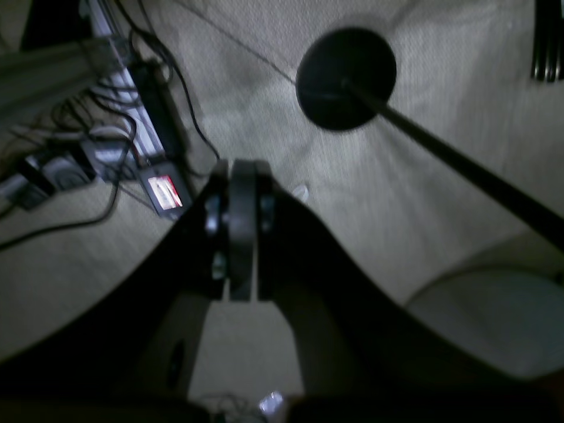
Operator: Between the spot at (388, 267) and the red-and-white label at pixel (164, 192), how far is it, in metres? Tell me briefly.
Robot: Just about 0.718 metres.
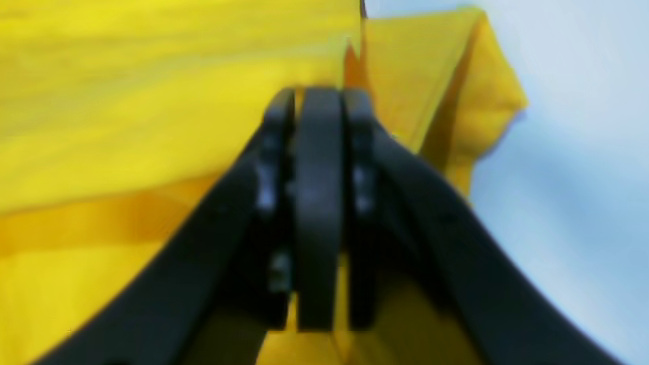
Operator: Between the spot at (552, 54) and the spot at (145, 342), how far is it, in metres? Tell me briefly.
Robot: Just about 0.220 metres.
